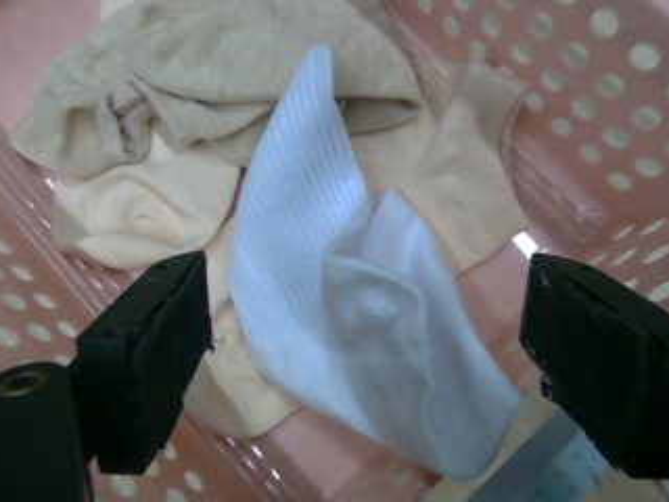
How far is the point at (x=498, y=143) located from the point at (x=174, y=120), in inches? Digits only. 5.2
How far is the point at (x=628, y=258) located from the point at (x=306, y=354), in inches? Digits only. 4.5
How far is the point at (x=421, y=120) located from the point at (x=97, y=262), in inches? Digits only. 5.8
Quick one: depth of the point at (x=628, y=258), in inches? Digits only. 6.1
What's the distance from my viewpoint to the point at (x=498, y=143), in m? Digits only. 0.184
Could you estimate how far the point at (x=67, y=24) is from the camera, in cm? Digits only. 21.1
